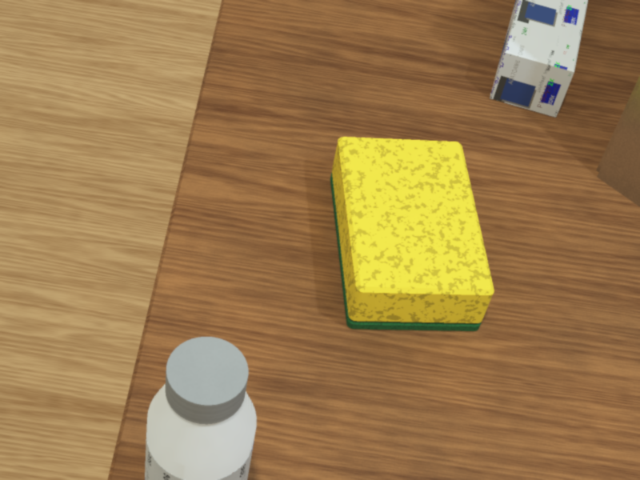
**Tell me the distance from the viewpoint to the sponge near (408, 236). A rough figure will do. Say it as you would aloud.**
fifty-seven centimetres

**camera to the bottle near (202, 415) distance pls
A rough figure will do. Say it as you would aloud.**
forty-one centimetres

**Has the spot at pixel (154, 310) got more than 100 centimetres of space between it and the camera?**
no

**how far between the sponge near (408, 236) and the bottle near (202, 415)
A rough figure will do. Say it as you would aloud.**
twenty centimetres

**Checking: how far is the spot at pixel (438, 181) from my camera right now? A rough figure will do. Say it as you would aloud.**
sixty centimetres

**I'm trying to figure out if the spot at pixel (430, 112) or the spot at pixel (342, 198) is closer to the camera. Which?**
the spot at pixel (342, 198)

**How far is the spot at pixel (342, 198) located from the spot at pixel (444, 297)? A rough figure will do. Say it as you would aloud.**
eight centimetres

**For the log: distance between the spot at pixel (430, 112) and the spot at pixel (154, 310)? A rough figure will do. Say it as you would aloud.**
twenty-three centimetres

